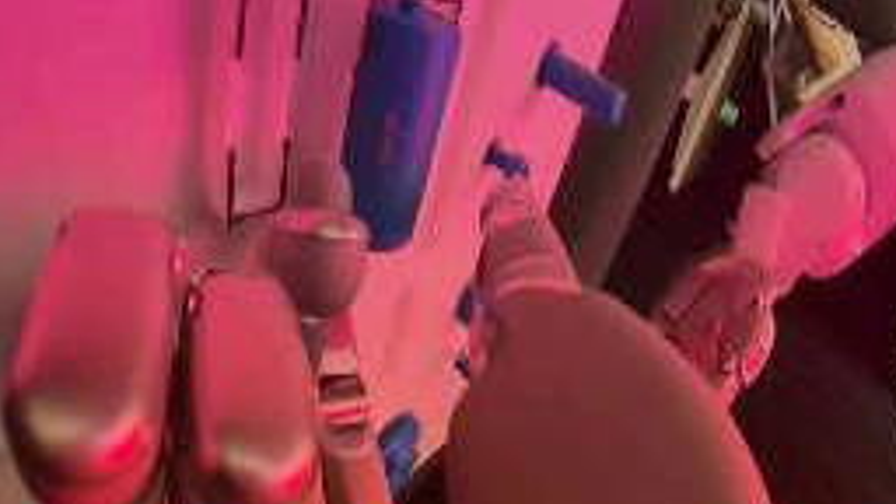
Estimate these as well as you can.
- How wide do my fingers need to spread to hold the blue cylinder near [411, 57]?
(A) 1.5 centimeters
(B) 2.7 centimeters
- (B)
- How far does the blue cylinder near [411, 57] lie from the point of view of this shot?
(A) 6.1 centimeters
(B) 23.9 centimeters
(C) 12.0 centimeters
(D) 3.1 centimeters
- (C)
- Roughly how far is the blue cylinder near [411, 57] from the thinner blue pin near [561, 75] in the actual scene?
(A) 19.8 centimeters
(B) 12.5 centimeters
- (B)
